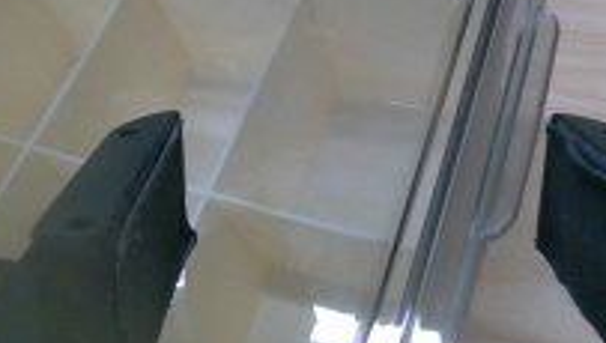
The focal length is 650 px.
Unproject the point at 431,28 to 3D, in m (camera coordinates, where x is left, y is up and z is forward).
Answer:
(-0.033, 0.037, 0.167)

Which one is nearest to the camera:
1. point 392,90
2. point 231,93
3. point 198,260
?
point 198,260

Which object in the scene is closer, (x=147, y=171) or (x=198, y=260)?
(x=147, y=171)

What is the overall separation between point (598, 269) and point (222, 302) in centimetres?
10.3

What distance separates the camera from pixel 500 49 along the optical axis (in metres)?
0.12

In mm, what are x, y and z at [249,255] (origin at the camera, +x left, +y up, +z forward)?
(14, -22, 173)

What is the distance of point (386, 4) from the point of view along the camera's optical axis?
16.5cm

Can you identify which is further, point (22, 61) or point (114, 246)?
point (22, 61)

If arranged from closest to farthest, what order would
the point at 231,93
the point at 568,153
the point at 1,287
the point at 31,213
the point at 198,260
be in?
the point at 1,287, the point at 568,153, the point at 198,260, the point at 31,213, the point at 231,93

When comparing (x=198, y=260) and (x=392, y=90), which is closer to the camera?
(x=198, y=260)

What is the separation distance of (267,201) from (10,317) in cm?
11.7

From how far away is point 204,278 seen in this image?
0.16 metres

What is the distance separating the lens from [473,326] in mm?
170

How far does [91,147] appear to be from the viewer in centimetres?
18.6

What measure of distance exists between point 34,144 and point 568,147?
0.14m

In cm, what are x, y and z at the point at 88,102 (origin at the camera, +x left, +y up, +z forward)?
(6.1, 2.0, 18.4)

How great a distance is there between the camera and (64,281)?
0.07 metres

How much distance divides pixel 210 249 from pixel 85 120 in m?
0.06

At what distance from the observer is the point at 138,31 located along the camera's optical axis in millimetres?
199

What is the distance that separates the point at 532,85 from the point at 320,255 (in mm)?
74

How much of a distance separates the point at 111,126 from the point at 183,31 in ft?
0.13

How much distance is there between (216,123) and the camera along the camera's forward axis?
0.22 meters

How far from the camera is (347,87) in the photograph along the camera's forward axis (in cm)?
20.1
